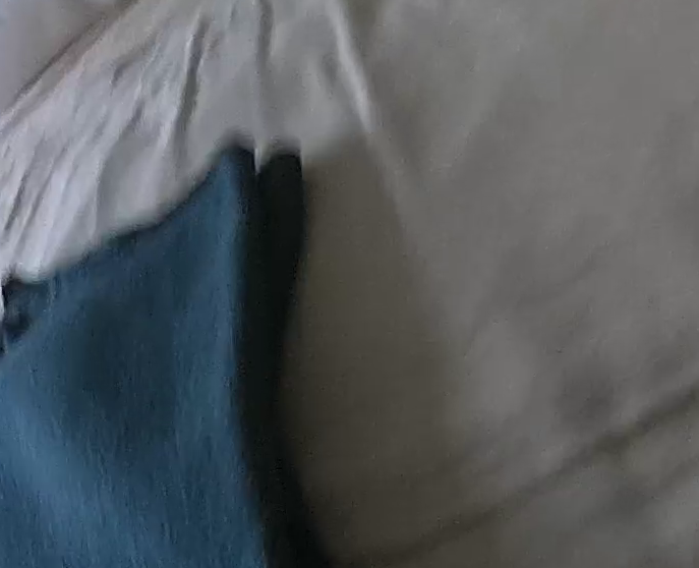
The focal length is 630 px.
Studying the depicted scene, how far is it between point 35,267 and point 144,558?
304 mm

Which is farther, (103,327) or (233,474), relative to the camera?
(103,327)

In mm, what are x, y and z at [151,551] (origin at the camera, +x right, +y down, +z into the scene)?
(-61, 78, 170)

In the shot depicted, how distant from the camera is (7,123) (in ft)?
3.076

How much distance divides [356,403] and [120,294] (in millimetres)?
136

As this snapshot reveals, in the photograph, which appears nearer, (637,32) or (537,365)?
(537,365)

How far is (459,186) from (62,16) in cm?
101.0

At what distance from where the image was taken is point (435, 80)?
0.828 ft

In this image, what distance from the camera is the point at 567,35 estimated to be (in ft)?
0.734

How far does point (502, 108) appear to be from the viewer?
217 millimetres

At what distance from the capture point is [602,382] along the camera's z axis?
0.447ft

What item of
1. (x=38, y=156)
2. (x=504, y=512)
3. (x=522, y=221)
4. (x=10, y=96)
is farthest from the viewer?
(x=10, y=96)

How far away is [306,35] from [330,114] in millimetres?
112

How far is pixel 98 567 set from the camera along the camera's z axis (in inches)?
7.09

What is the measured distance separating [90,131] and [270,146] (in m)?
0.312

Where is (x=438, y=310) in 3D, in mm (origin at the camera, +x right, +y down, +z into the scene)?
(25, 7, 178)

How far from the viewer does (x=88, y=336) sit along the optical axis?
10.00 inches

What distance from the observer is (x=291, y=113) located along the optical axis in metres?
0.306

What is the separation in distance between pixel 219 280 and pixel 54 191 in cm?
34.3

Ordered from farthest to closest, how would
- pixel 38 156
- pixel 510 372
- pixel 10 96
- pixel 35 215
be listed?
pixel 10 96 → pixel 38 156 → pixel 35 215 → pixel 510 372

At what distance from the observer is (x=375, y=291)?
0.197m

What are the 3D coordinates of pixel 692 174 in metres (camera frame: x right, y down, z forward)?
(0.094, -0.036, 0.155)

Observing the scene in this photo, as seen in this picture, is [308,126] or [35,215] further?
[35,215]
